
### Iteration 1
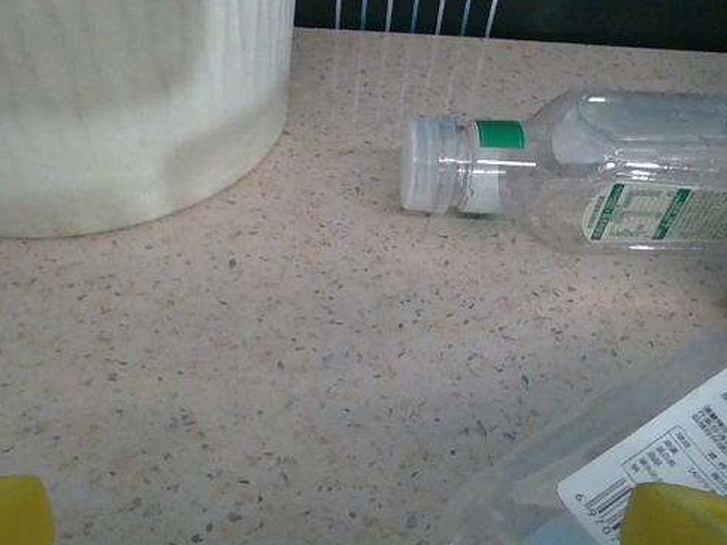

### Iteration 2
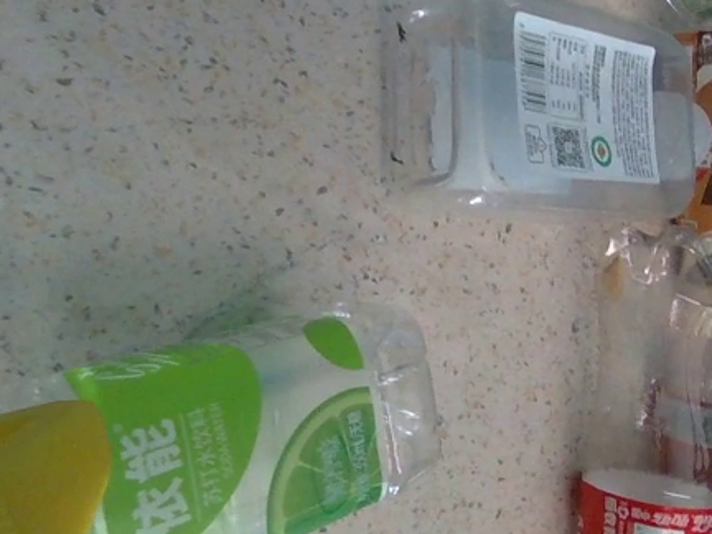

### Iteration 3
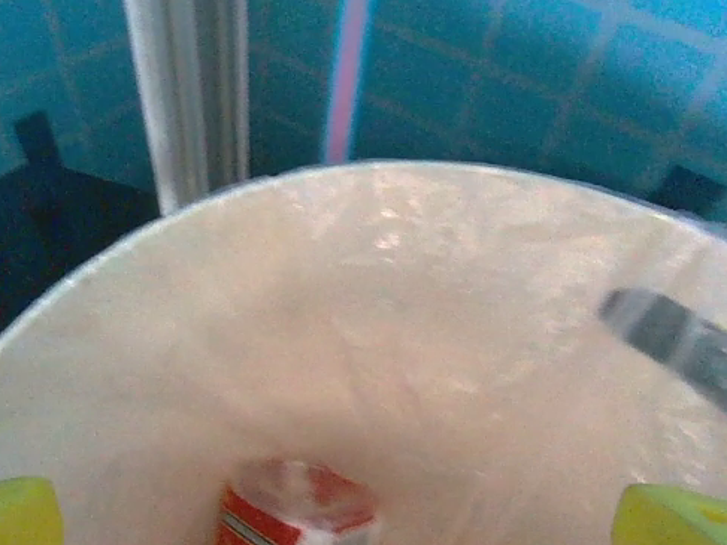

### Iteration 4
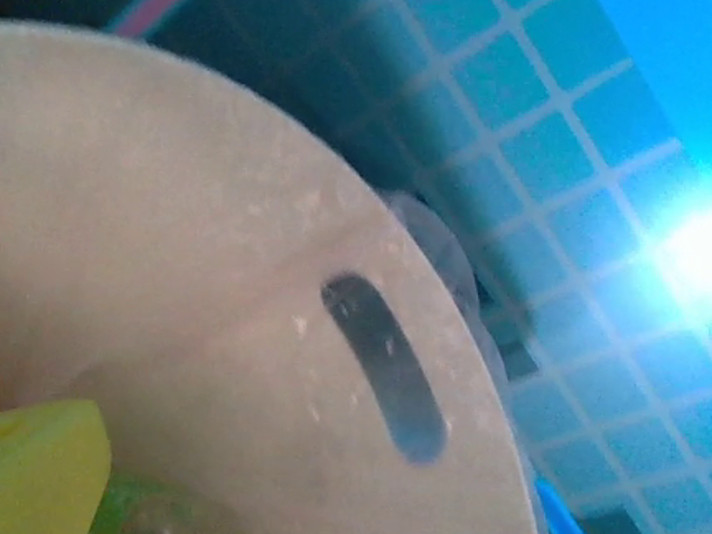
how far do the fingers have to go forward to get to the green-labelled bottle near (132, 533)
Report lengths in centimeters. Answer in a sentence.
The fingertips would draw level with the green-labelled bottle near (132, 533) after a forward move of 11.9 cm.

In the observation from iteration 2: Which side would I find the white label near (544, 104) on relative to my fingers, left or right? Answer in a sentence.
Horizontally, the white label near (544, 104) is offset from the gripper to the right.

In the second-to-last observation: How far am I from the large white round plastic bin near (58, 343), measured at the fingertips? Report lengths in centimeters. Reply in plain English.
Straight-line range from the fingertips to the large white round plastic bin near (58, 343): 8.0 cm.

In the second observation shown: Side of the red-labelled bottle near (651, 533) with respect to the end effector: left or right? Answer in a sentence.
With the gripper as reference, the red-labelled bottle near (651, 533) sits to the right.

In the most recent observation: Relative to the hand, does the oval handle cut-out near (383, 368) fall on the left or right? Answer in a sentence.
Horizontally, the oval handle cut-out near (383, 368) is offset from the gripper to the left.

